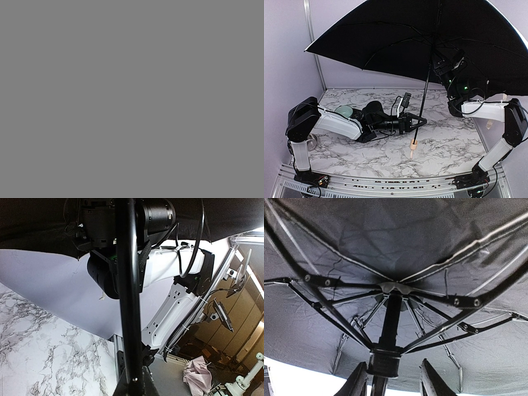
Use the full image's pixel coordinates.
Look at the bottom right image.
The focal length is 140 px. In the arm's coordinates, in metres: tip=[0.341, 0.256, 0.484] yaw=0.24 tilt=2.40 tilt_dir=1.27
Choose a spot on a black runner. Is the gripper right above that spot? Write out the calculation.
Black runner: at (384, 361)
Spot straight below the gripper: (394, 368)
Offset right in the picture ≈ -0.004 m
Offset up in the picture ≈ -0.004 m
Picture right, in the arm's axes = (cos(yaw), sin(yaw)) = (cos(0.24), sin(0.24)) = (0.971, 0.238)
Picture up, in the arm's axes = (-sin(yaw), cos(yaw)) = (-0.238, 0.971)
Move = offset right * picture right + offset up * picture up = -0.004 * (0.971, 0.238) + (-0.004) * (-0.238, 0.971) = (-0.003, -0.005) m
New position = tip + move = (0.341, 0.256) + (-0.003, -0.005) = (0.338, 0.251) m
Distance to move = sqrt((-0.003)^2 + (-0.005)^2) = 0.006 m
Lined up (within 0.02 m)? 0.006 < 0.02, so yes
